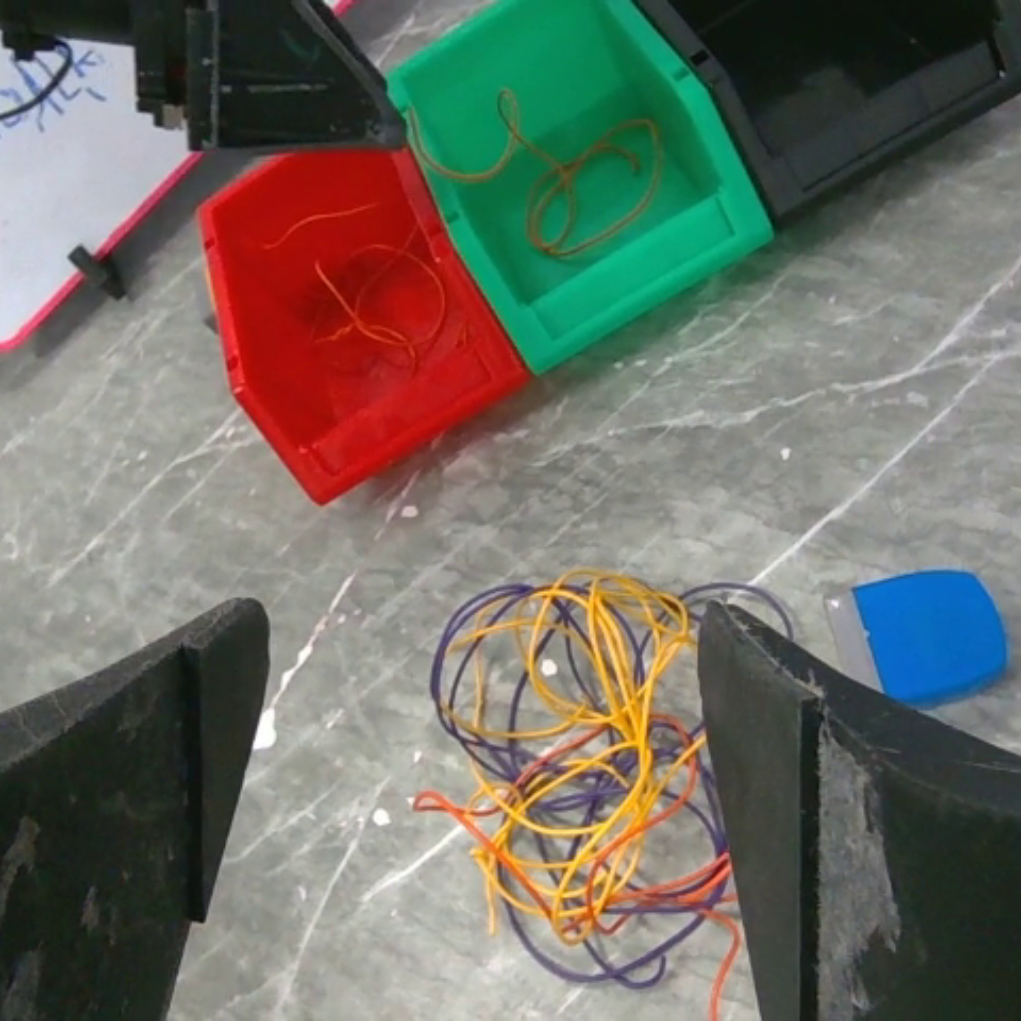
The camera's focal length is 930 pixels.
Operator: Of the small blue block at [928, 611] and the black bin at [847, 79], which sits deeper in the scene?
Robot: Probably the black bin.
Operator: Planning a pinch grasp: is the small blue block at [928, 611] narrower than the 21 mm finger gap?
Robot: No
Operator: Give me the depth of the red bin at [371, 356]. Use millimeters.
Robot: 502 mm or so.
